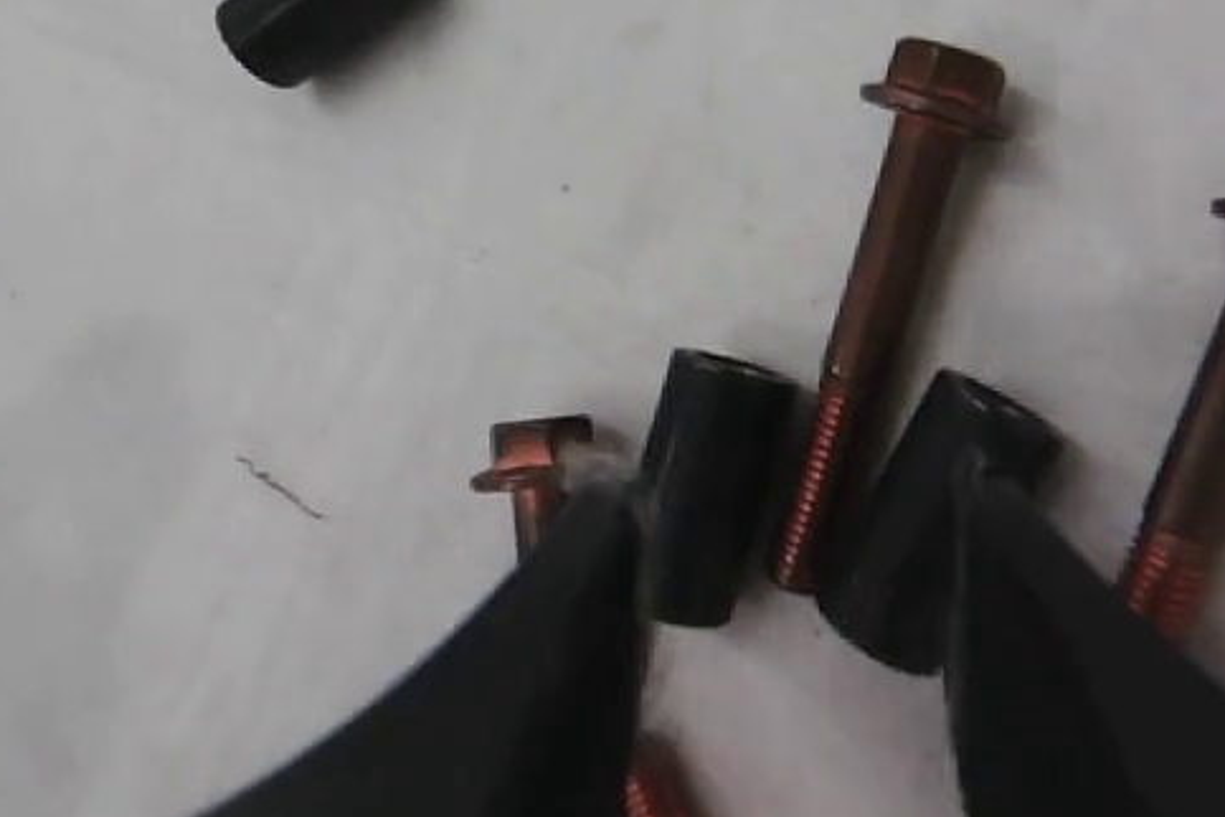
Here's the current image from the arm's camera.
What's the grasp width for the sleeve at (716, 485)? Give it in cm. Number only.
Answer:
1.8
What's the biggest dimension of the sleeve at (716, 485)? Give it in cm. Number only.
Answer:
3.5
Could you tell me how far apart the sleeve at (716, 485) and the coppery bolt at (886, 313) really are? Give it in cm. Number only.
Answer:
3.2
